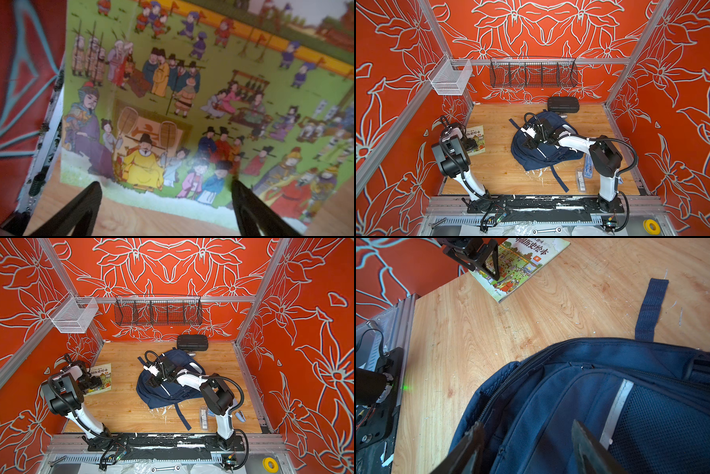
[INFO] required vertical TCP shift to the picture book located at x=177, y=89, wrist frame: 0.064 m up
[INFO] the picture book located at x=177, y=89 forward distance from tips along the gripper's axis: 0.012 m
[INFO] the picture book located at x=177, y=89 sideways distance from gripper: 0.008 m to the right
